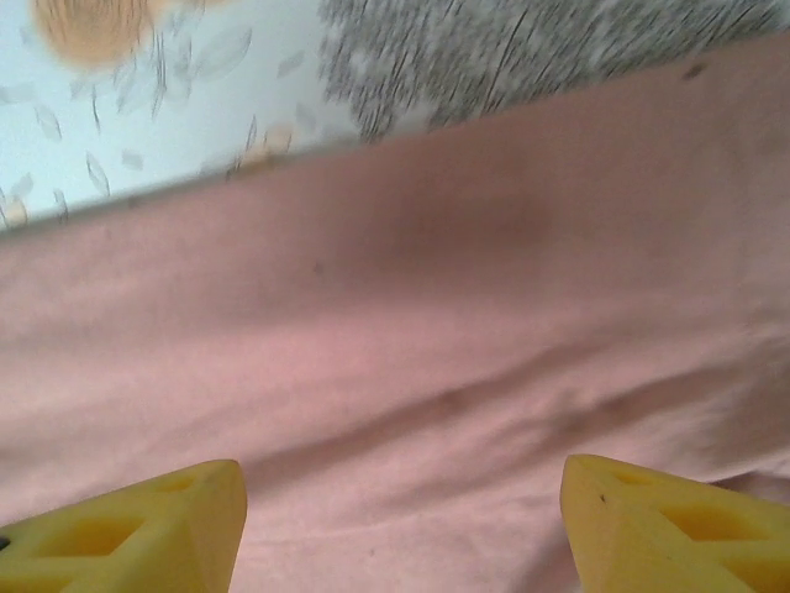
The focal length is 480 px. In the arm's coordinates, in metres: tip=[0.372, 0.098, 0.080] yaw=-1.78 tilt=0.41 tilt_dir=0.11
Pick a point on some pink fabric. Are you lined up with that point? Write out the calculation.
Pink fabric: pixel (396, 326)
Where the gripper would land: (428, 397)
Offset right in the image ≈ -0.010 m
Offset up in the image ≈ 0.022 m
Image right, in the arm's axes = (cos(yaw), sin(yaw)) = (cos(-1.78), sin(-1.78)) = (-0.208, -0.978)
Image up, in the arm's axes = (-sin(yaw), cos(yaw)) = (0.978, -0.208)
Move = offset right × image right + offset up × image up = -0.010 × (-0.208, -0.978) + 0.022 × (0.978, -0.208) = (0.024, 0.005) m
Goal = tip + move = (0.372, 0.098) + (0.024, 0.005) = (0.396, 0.103) m
Distance to move = √(0.024² + 0.005²) = 0.025 m
Lined up (within 0.02 m)? 0.025 ≥ 0.02, so no
